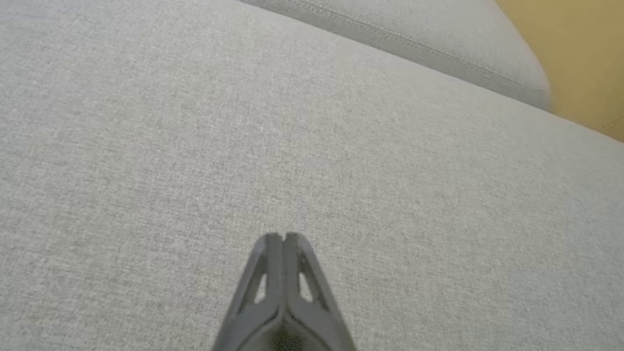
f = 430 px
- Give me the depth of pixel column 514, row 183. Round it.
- 33 cm.
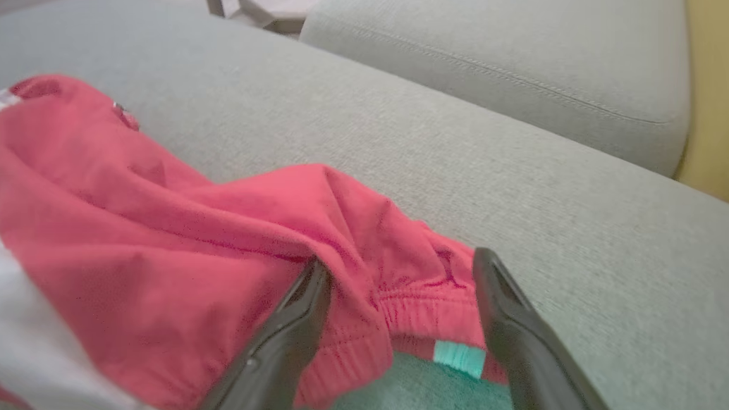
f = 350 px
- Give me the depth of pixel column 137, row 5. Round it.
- 43 cm.
